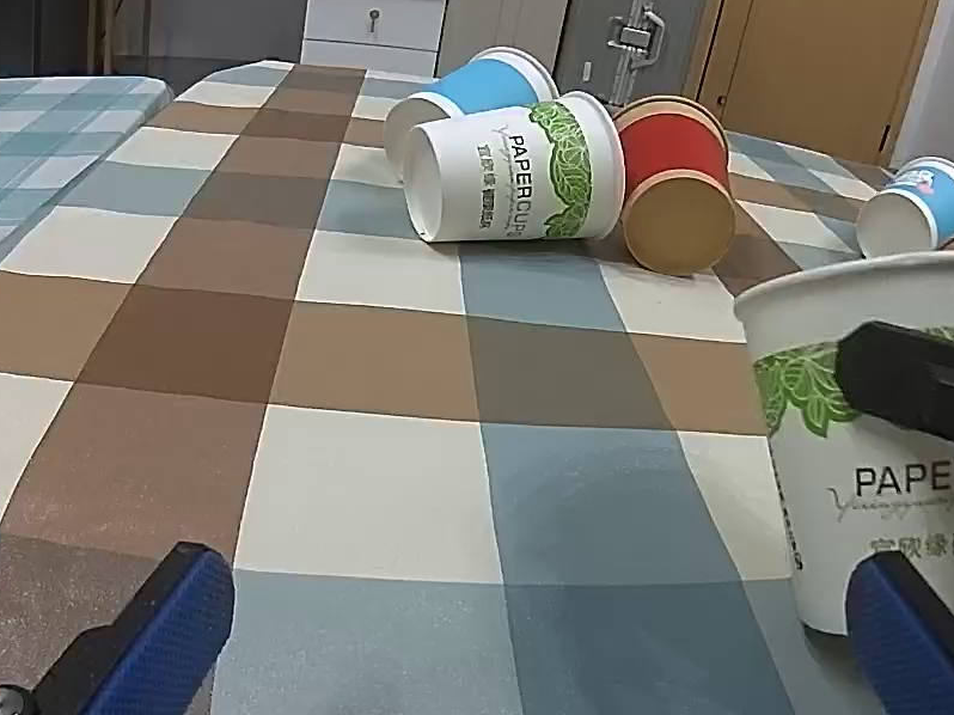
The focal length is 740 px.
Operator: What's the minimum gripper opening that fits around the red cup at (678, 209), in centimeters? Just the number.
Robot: 5.3
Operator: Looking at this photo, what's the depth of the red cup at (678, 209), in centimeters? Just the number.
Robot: 36.9
